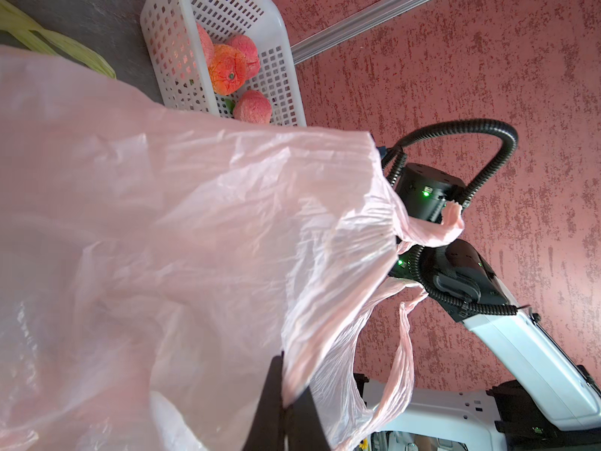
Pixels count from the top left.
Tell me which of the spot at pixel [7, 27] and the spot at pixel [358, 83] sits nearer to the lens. spot at pixel [7, 27]
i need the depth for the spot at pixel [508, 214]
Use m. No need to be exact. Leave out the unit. 0.62
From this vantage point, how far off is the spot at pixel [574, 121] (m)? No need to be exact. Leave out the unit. 0.56
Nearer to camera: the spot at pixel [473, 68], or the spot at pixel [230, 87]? spot at pixel [230, 87]
